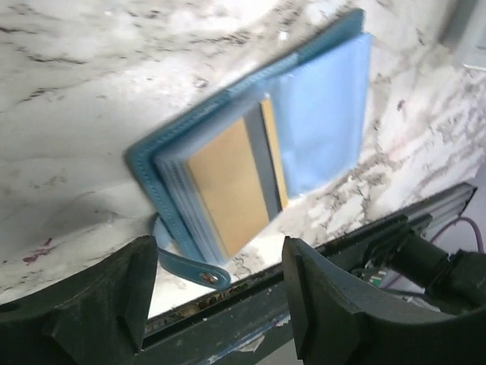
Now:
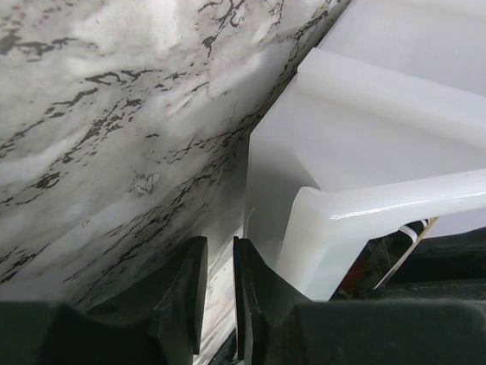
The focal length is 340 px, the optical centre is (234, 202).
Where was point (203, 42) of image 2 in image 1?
out of view
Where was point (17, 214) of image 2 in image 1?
out of view
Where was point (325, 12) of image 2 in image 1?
out of view
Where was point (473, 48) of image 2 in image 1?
out of view
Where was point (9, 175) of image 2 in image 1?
out of view
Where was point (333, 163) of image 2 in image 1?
out of view
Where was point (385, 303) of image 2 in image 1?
on the gripper
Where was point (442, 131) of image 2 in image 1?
out of view
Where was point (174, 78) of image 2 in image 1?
out of view
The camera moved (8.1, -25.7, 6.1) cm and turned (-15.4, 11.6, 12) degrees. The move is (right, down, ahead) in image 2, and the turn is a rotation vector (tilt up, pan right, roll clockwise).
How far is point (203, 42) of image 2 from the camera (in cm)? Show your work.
Match in image 1: out of view, so can't triangulate
Depth ≈ 8.9 cm
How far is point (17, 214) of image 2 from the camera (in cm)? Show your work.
Match in image 1: out of view, so can't triangulate
Depth ≈ 6.6 cm
